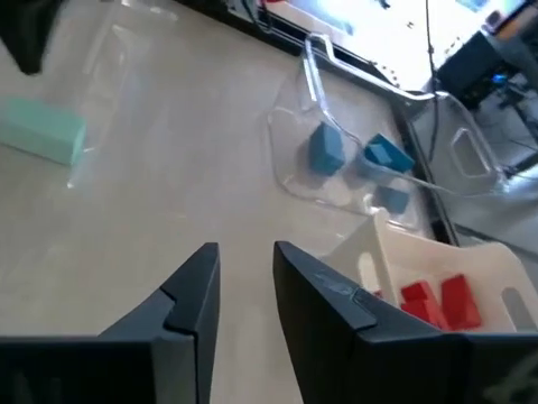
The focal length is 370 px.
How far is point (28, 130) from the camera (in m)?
0.28
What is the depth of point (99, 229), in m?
0.29
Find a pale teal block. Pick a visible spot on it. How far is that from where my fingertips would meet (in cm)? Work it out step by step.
Where the fingertips would meet: at (255, 261), depth ≈ 10.9 cm
Pale teal block: at (40, 128), depth ≈ 28.6 cm
Forward = object depth - fingertip depth = 28.6 - 10.9 = 17.7 cm
Right of the fingertips ≈ -15.2 cm
Down from the fingertips ≈ -7.4 cm
Total distance = √(forward² + right² + down²) = √(17.7² + (-15.2)² + (-7.4)²) = 24.5 cm
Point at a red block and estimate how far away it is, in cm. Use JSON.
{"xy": [460, 308], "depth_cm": 37.9}
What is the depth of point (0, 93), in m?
0.32
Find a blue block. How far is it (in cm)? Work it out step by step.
Position in the image: (327, 162)
Edge pixels: (308, 149), (342, 149)
Apparent span = 342 - 308 = 34 px
Physical span ≈ 4.1 cm
Distance from the camera = focal length × physical span / apparent span = 370 × 4.1 / 34 = 44.6 cm
